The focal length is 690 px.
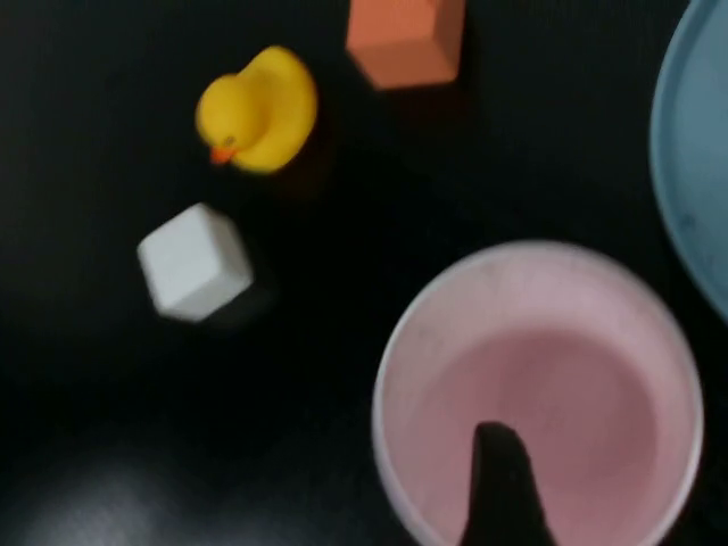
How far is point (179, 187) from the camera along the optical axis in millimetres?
375

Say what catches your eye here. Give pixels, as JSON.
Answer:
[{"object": "cup", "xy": [536, 387]}]

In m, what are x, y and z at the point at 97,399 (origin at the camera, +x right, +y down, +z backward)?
(-0.130, 0.061, -0.350)

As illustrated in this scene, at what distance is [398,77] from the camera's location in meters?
0.331

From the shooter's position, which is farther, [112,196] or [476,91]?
[112,196]

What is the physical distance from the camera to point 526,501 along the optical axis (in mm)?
89

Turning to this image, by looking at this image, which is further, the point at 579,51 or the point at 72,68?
the point at 72,68

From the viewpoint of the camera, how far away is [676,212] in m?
0.259

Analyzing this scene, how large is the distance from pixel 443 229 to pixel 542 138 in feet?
0.186

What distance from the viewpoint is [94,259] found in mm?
383

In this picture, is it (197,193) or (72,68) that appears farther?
(72,68)

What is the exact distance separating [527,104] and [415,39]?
0.058 meters

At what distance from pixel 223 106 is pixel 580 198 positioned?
17.0 cm

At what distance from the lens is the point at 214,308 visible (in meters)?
0.338

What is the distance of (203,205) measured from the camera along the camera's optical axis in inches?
14.46

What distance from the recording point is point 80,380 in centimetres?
36.0

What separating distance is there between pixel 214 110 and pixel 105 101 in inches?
4.62

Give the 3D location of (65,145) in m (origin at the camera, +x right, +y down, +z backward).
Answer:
(-0.174, -0.081, -0.415)
